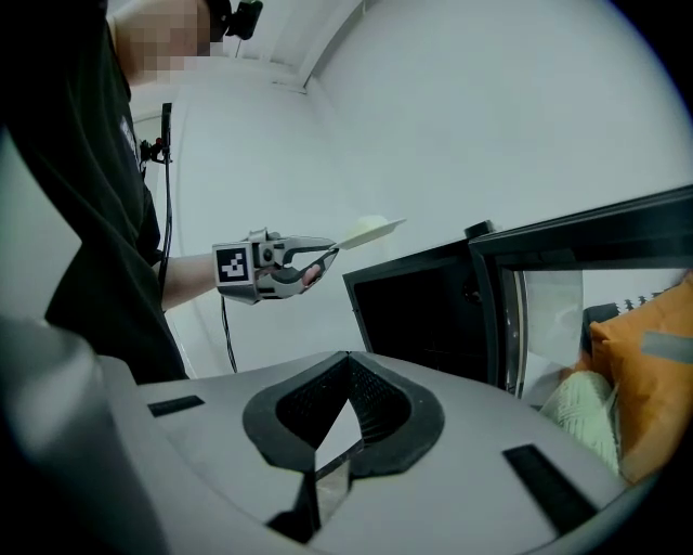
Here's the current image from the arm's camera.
Q: How far is point column 414, row 400 from where the picture was taken?
A: 8.3cm
B: 12.7cm
C: 5.4cm
D: 3.6cm
A: C
Q: Depth reading at the fridge near column 428, row 314?
A: 24.0cm
B: 49.0cm
C: 100.0cm
D: 204.2cm
A: B
Q: Depth estimate for point column 356, row 216, please.
A: 96.4cm
B: 136.0cm
C: 68.3cm
D: 192.0cm
A: A
